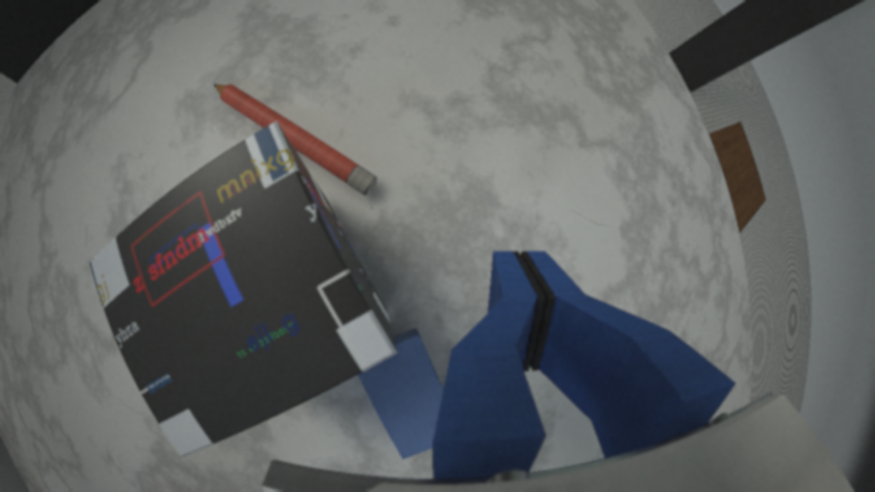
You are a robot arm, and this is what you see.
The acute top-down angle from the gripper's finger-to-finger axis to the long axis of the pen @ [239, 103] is 32°.
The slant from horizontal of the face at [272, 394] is 0°.
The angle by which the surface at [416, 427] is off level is 0°.
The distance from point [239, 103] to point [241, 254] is 12.1 cm.
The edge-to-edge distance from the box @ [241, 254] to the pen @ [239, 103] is 1.1 cm.
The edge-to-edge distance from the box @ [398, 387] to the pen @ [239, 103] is 6.8 cm.
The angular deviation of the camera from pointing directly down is 12°.
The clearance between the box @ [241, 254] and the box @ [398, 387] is 1.1 cm.
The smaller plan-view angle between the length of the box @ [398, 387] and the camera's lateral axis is 68°.
